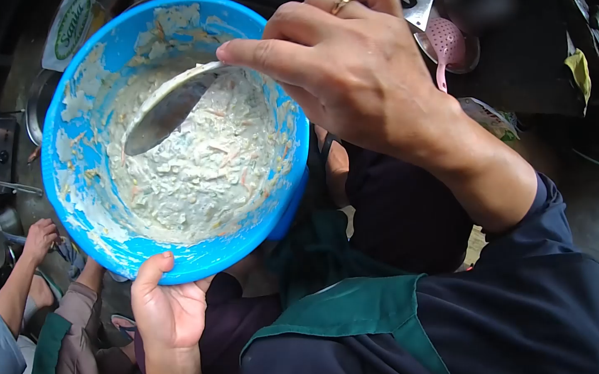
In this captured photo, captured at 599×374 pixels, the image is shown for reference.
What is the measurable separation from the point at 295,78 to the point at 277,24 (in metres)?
0.04

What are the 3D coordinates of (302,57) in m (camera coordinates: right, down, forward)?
(0.001, -0.062, 0.110)

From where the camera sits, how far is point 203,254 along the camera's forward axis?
0.24m

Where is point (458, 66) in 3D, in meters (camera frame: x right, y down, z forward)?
(0.468, -0.378, 0.597)

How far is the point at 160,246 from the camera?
0.26 metres

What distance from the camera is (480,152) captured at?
146 mm

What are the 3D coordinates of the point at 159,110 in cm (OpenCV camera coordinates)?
(-11.1, -6.3, 17.5)

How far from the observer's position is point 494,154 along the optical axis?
5.94 inches

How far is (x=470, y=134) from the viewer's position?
0.468ft

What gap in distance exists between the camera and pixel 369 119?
0.403ft

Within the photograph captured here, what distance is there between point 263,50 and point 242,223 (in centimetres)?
19.4

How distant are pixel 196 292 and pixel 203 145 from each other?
166mm

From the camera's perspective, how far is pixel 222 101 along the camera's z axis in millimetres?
294

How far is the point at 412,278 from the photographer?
0.708 feet

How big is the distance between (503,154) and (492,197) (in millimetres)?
37

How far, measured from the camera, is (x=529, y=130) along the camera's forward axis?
2.560 feet

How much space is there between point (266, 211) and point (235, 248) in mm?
48

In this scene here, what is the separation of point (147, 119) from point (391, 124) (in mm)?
174
